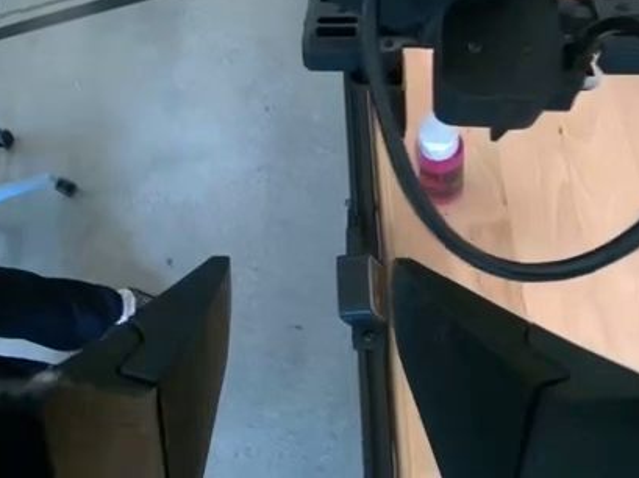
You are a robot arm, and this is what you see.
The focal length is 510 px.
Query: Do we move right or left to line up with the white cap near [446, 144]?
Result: right
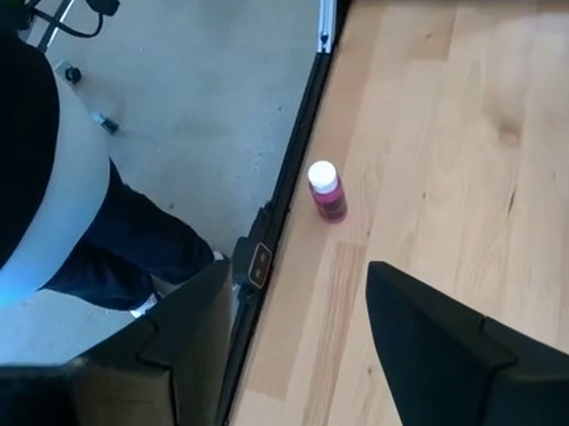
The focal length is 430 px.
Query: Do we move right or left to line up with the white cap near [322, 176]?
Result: right
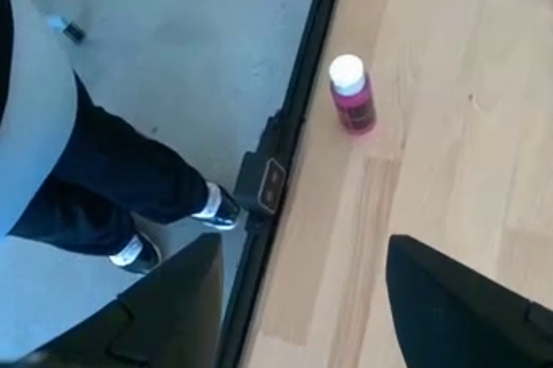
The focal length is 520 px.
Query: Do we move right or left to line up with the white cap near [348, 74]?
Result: right
